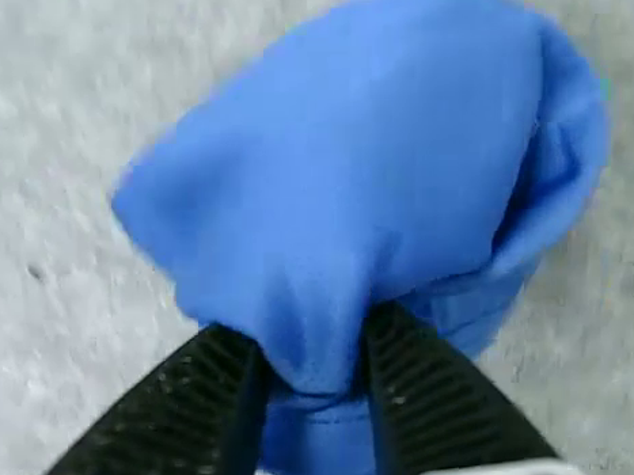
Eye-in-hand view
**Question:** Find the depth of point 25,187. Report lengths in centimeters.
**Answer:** 30.0 cm

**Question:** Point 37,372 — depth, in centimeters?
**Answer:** 29.9 cm

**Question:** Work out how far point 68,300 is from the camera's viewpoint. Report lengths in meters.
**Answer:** 0.298 m

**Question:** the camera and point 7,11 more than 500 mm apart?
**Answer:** No

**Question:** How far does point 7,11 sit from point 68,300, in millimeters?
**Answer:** 141 mm

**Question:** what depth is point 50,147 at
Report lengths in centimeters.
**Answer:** 29.8 cm

